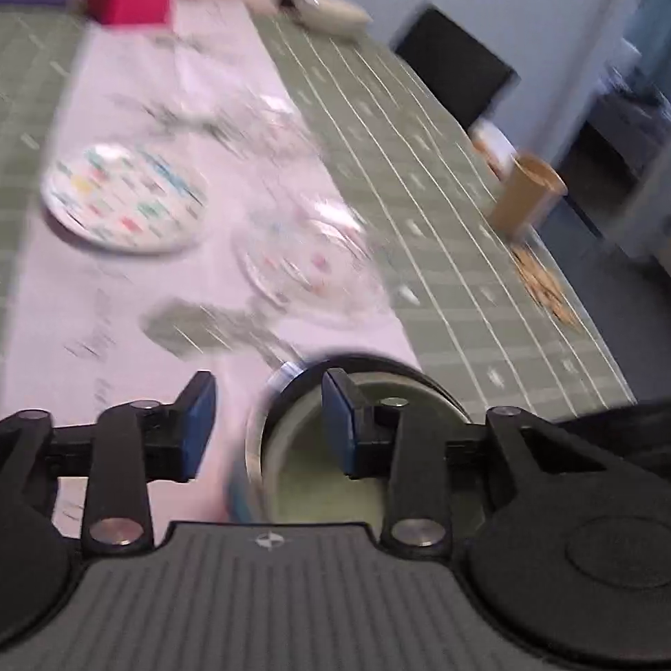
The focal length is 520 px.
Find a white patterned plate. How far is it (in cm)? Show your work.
Position in the image: (134, 199)
Endpoints: (42, 194), (206, 201)
Apparent size = sqrt((206 - 42)^2 + (201 - 194)^2) = 164 px
Physical size: about 14.3 cm
Distance = focal length * physical size / apparent size = 520 * 14.3 / 164 = 45.3 cm
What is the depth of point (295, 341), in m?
0.371
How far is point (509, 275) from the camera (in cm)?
51.1
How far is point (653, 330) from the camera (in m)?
1.862
